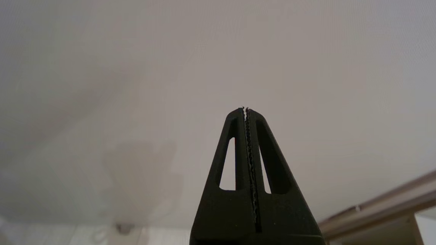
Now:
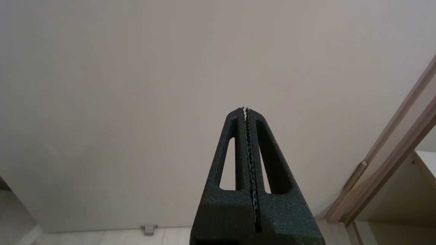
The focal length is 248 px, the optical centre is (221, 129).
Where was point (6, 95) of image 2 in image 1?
out of view
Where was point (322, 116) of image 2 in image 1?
[333, 180]
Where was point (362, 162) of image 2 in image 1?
[356, 207]
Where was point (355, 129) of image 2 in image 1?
[362, 189]
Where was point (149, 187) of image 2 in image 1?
[128, 207]
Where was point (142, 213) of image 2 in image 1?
[118, 218]
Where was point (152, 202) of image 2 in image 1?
[130, 214]
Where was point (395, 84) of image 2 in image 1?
[425, 166]
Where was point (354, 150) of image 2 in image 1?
[352, 199]
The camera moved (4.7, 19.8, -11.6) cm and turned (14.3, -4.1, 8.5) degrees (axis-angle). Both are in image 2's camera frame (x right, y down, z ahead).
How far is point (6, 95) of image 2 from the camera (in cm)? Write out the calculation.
Match in image 1: out of view, so can't triangulate
Estimated depth ≈ 41.6 cm
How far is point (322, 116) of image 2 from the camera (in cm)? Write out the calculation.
Match in image 1: (333, 180)
Lens distortion: small
Corrected for the turn = (333, 180) rotated by (-14.3, 4.1, -8.5) degrees = (378, 231)
Disparity in y = 231 - 116 = 115 px
Pixels from centre = 231 - 129 = 102 px
Depth = (focal length * move down - pixels from centre * move ahead) / disparity = (248 * 19.8 - 102 * (-11.6)) / 115 = (4910.4 - (-1183.2)) / 115 = 6093.6 / 115 = 53.0 cm
